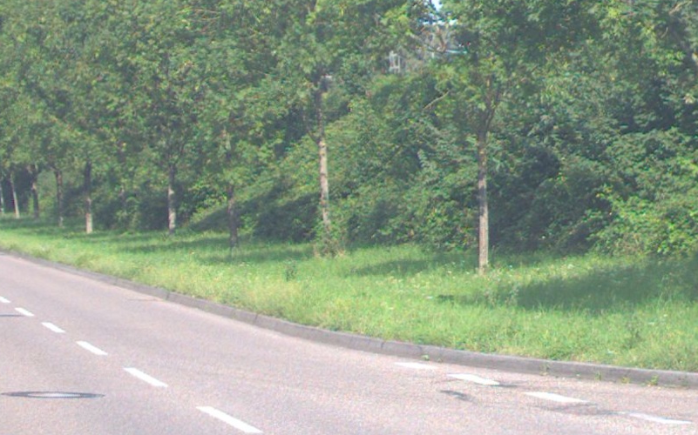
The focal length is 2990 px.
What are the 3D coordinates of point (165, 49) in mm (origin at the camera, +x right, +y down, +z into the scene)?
(-4630, -4224, 75682)

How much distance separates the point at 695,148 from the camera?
49762 mm

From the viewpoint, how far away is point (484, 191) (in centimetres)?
5899

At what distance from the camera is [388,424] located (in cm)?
2143

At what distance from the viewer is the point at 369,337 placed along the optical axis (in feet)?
118

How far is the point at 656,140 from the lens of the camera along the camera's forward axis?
50015mm

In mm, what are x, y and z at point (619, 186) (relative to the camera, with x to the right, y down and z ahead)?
(4749, -540, 52376)

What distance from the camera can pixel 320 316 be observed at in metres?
39.7

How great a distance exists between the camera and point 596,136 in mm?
54509

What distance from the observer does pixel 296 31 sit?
204 feet

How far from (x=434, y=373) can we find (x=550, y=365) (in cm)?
179

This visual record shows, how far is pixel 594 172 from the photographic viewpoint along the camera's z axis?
50817 millimetres

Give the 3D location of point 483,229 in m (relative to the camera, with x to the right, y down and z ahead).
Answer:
(2.64, 0.24, 58.89)
